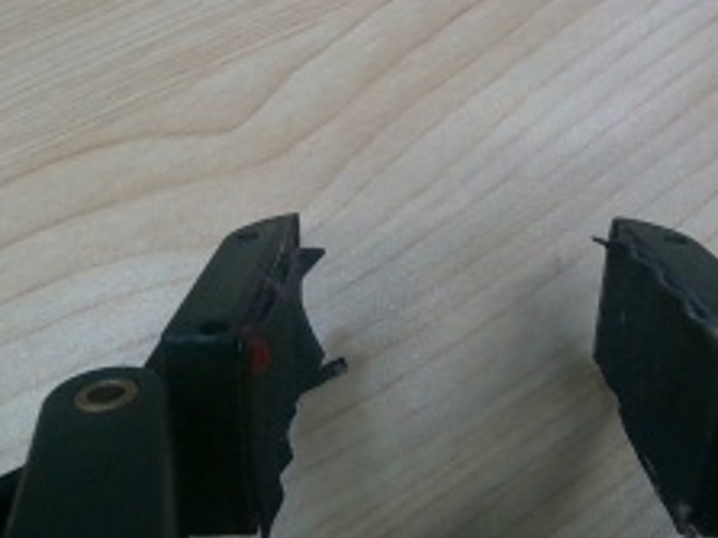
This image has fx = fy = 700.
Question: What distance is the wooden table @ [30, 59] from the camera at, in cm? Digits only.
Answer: 15.4

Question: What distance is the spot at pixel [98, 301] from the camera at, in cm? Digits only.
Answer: 12.8

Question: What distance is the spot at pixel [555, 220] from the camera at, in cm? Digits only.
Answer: 12.4

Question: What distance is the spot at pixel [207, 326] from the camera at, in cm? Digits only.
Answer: 7.6

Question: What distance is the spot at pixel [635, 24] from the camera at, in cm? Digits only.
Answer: 14.0

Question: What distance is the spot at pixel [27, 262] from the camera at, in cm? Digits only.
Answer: 13.4

